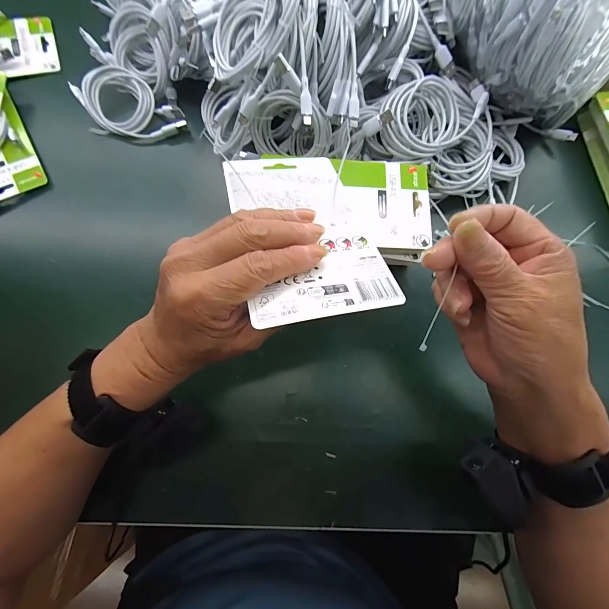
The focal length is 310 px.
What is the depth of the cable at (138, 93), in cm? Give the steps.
Edges: (84, 75), (165, 138)
Actual size ≈ 12.8 cm
Size in the image = √((165 - 84)² + (138 - 75)²) = 103 px
Depth = focal length × actual size / size in the image = 310 × 12.8 / 103 = 38.5 cm
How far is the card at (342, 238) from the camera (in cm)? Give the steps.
Edges: (300, 157), (329, 317)
Actual size ≈ 12.5 cm
Size in the image = √((329 - 300)² + (317 - 157)²) = 163 px
Depth = focal length × actual size / size in the image = 310 × 12.5 / 163 = 23.8 cm
